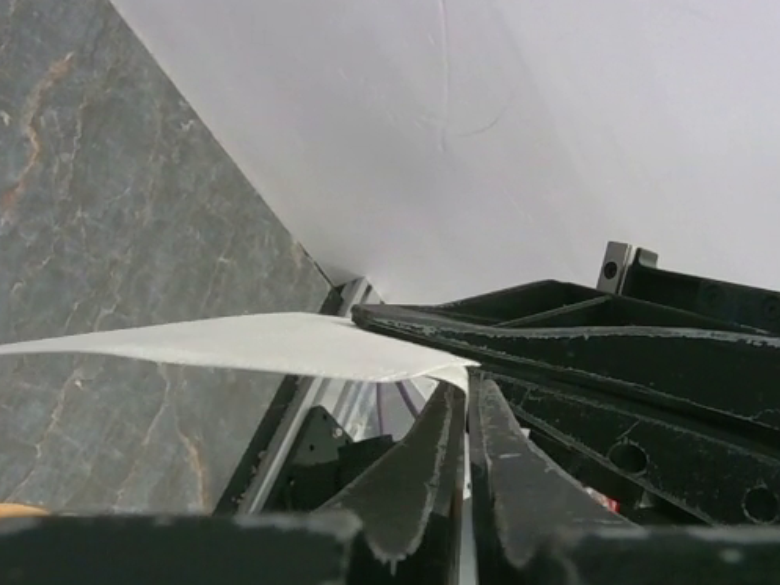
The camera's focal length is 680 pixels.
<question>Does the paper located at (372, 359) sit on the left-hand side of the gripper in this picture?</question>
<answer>Yes</answer>
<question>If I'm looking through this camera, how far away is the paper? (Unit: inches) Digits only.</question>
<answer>6.5</answer>
